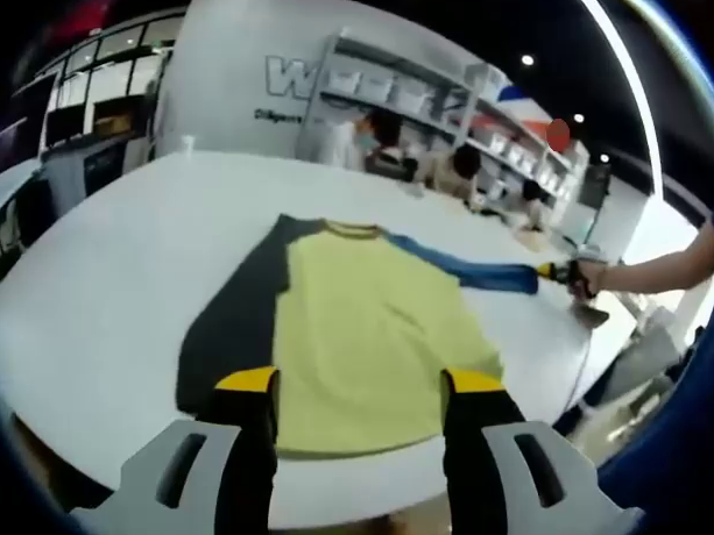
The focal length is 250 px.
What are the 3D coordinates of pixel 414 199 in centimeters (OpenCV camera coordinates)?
(23.5, -28.0, 97.4)

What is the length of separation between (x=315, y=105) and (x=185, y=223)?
76.48 inches

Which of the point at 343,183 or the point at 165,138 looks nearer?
the point at 343,183

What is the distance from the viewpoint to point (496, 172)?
3.109 m

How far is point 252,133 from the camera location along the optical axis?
223.9cm

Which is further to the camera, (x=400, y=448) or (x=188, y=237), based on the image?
(x=188, y=237)

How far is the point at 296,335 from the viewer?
0.257 meters

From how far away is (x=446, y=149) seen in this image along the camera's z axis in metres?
2.784

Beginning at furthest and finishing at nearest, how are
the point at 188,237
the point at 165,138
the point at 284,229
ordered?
the point at 165,138 > the point at 284,229 > the point at 188,237

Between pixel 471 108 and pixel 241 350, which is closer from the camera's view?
pixel 241 350

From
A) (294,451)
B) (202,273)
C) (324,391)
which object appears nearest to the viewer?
(294,451)

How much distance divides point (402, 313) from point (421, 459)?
202 millimetres

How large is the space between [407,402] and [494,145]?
3.153m

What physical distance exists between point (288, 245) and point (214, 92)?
2.603 m

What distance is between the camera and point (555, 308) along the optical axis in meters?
0.500

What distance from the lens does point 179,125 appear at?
1.748 meters

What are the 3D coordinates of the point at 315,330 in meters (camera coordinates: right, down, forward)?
(-0.047, 0.072, 0.270)

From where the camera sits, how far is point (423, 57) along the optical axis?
6.852 ft

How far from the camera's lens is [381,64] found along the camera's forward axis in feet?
6.785

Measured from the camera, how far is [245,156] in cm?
93.3

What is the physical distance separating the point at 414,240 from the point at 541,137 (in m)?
4.510

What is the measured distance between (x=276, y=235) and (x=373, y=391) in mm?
296

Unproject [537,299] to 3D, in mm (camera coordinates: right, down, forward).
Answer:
(466, 85, 513)
